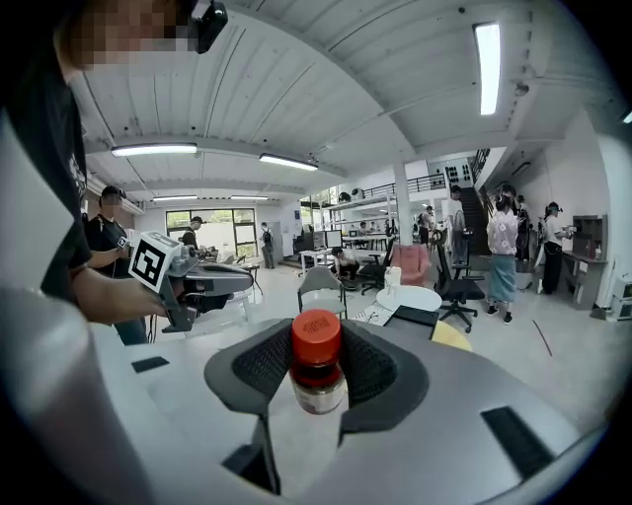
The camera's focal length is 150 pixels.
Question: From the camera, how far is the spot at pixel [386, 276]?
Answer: approximately 1145 mm

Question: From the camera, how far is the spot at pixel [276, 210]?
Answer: approximately 5786 mm

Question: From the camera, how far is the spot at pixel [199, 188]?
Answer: approximately 3245 mm

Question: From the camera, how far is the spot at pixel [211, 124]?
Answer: approximately 1484 mm

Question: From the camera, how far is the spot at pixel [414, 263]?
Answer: approximately 2421 mm

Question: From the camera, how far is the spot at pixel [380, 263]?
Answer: approximately 2879 mm

